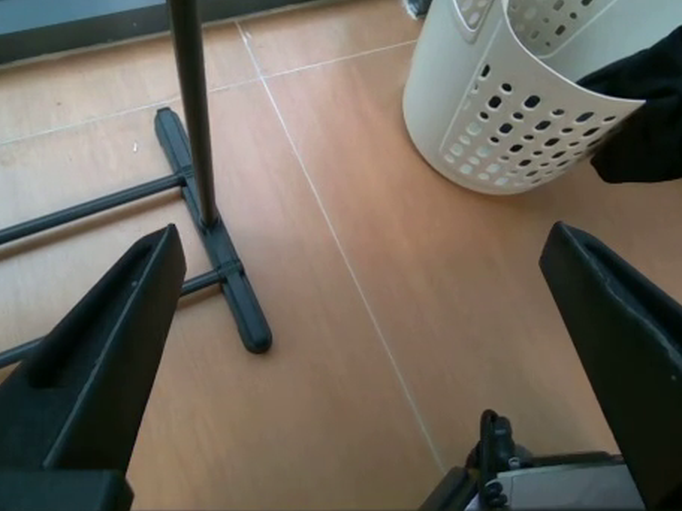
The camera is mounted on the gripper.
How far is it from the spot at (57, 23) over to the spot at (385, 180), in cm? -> Approximately 59.7 cm.
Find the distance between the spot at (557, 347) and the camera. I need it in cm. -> Looks like 80.9 cm.
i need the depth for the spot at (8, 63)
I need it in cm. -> Somewhere near 79.0 cm.
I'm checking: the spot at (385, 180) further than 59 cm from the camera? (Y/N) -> Y
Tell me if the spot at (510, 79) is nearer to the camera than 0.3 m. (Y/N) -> N
